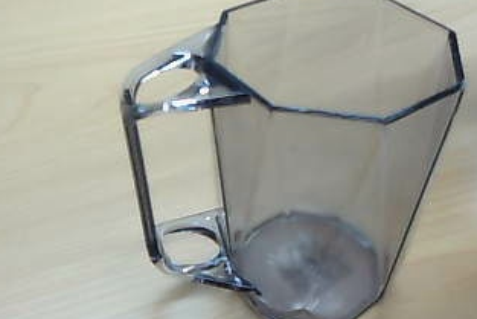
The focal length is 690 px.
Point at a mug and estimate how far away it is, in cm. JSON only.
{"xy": [328, 90], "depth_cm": 25.6}
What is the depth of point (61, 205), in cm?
30.7
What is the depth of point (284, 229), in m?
0.222
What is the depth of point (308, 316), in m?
0.248
